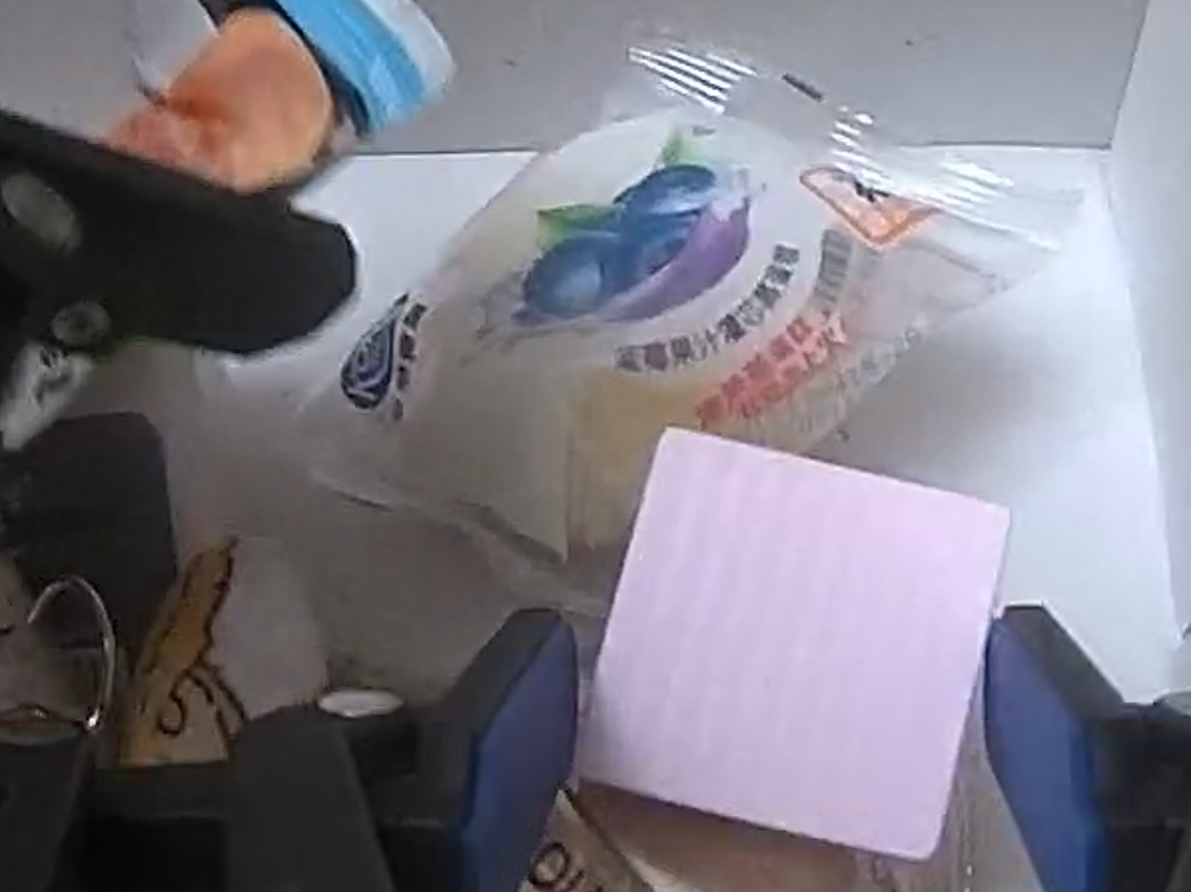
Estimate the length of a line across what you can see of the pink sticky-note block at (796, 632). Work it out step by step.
Actual span: about 3.9 cm
Opposite edges: (752, 824), (836, 466)
Span in pixels = sqrt((836 - 752)^2 + (824 - 466)^2) = 368 px
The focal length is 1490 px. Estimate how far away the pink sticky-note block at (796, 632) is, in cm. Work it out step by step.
Depth = focal length * actual span / span in pixels = 1490 * 3.9 / 368 = 15.8 cm
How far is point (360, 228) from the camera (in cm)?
26.3
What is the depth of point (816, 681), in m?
0.148
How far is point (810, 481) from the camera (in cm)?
15.7
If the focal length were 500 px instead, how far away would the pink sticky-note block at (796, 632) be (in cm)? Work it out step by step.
Depth = focal length * actual span / span in pixels = 500 * 3.9 / 368 = 5.3 cm
